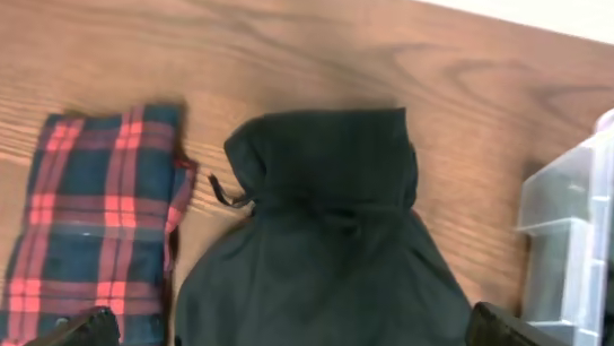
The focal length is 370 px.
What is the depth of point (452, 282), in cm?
36.0
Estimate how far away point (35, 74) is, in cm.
44.8
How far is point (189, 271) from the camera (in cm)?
39.0
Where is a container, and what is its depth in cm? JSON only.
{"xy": [573, 200], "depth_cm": 31.7}
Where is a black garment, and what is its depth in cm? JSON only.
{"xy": [323, 308], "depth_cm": 33.8}
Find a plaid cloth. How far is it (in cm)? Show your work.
Position in the image: (110, 182)
Opposite edges: (22, 232), (167, 255)
Span in the image = sqrt((167 - 22)^2 + (255 - 232)^2) = 147 px
Real span ≈ 13.6 cm
Distance from the camera = focal length * real span / span in the image = 370 * 13.6 / 147 = 34.2 cm
